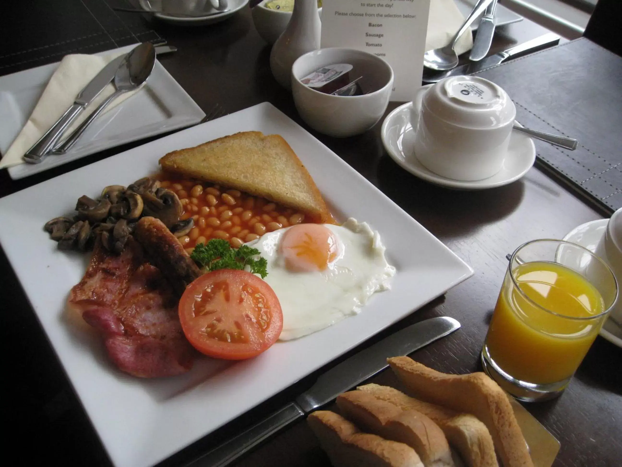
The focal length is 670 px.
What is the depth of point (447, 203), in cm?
54.9
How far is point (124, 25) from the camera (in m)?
0.76
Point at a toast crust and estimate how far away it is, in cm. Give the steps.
Position in the image: (252, 170)
Edges: (166, 154), (318, 190)
Size in pixels = sqrt((318 - 166)**2 + (190 - 154)**2) = 156 px
Real size ~ 12.8 cm
Depth = focal length * real size / size in pixels = 670 * 12.8 / 156 = 55.0 cm
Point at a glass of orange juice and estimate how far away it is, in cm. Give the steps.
Position in the image: (546, 317)
Edges: (512, 394), (578, 246)
Size in pixels = sqrt((578 - 512)**2 + (394 - 246)**2) = 162 px
Real size ~ 9.8 cm
Depth = focal length * real size / size in pixels = 670 * 9.8 / 162 = 40.5 cm
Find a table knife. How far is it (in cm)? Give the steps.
Position in the image: (494, 58)
Edges: (423, 81), (559, 37)
Size in pixels = sqrt((559 - 423)**2 + (81 - 37)**2) = 143 px
Real size ~ 15.0 cm
Depth = focal length * real size / size in pixels = 670 * 15.0 / 143 = 70.3 cm
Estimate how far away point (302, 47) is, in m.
0.62
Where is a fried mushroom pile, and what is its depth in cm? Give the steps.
Position in the image: (118, 217)
Edges: (47, 231), (179, 200)
Size in pixels = sqrt((179 - 47)**2 + (231 - 200)**2) = 136 px
Real size ~ 10.1 cm
Depth = focal length * real size / size in pixels = 670 * 10.1 / 136 = 49.8 cm
